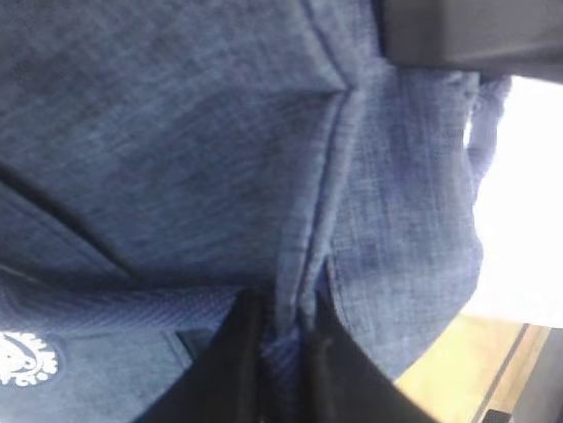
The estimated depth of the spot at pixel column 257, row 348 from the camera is 9.3 cm.
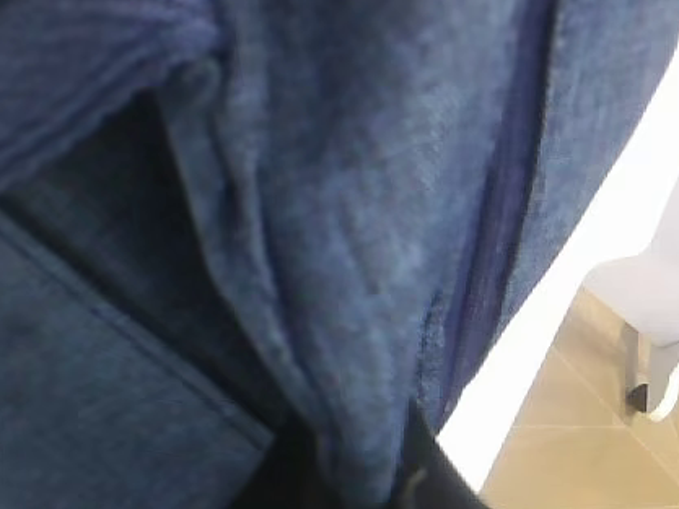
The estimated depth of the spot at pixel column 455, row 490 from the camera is 9.1 cm.
